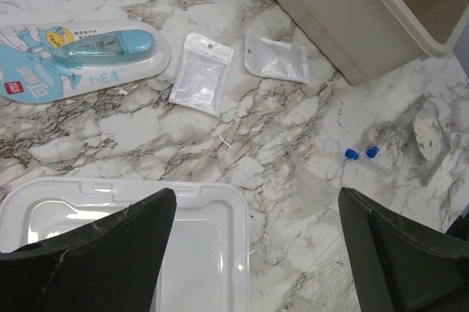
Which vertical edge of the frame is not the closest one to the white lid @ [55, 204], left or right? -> Right
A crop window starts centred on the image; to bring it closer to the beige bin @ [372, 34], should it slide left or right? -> Right
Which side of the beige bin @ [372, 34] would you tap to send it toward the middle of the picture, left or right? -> Right
